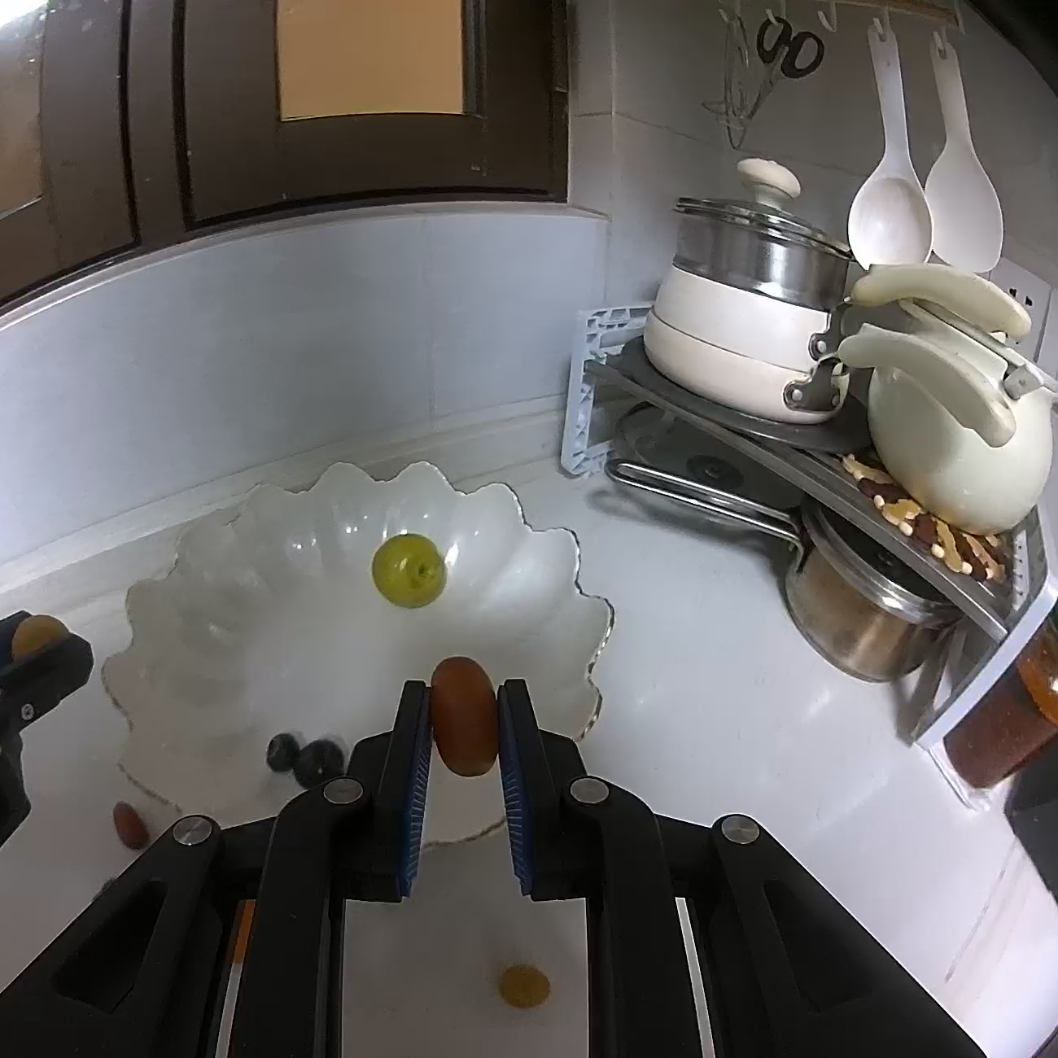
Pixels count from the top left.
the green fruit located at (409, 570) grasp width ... 2.0 inches.
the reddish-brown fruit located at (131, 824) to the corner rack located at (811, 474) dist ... 18.0 inches.
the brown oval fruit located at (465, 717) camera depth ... 4.4 inches.
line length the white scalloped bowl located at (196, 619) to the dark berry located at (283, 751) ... 4.6 inches.
